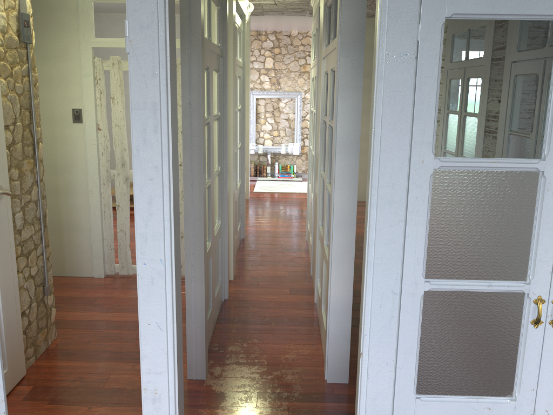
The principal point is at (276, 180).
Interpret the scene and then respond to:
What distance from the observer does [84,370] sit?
3.14m

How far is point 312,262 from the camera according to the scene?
4696 millimetres

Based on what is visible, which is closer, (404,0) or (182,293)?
(404,0)

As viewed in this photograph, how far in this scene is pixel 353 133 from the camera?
275 centimetres

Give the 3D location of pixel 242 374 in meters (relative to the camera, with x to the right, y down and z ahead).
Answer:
(-0.22, 1.27, 3.12)

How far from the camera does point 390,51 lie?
151cm

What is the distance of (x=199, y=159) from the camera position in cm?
280

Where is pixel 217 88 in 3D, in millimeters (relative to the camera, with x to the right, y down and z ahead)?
(-461, -726, 3760)

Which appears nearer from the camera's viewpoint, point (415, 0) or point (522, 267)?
point (415, 0)

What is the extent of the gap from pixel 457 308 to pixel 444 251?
8.6 inches

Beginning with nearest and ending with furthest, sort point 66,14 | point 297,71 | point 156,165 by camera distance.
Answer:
point 156,165 → point 66,14 → point 297,71

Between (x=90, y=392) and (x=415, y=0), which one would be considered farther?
(x=90, y=392)

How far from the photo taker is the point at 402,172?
1.58m

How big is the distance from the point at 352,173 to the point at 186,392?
1678 millimetres

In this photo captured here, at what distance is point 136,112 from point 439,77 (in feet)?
3.25

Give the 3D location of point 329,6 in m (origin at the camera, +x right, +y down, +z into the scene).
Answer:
(0.40, -1.31, 3.61)

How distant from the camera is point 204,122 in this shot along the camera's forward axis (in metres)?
2.85

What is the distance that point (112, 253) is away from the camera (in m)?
4.68

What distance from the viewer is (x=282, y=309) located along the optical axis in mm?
4057

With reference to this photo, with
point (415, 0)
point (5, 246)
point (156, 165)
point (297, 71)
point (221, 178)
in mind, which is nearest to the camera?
point (415, 0)

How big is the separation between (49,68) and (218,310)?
2.65 meters

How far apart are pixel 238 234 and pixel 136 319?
6.23 feet

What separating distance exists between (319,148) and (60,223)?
2612 mm
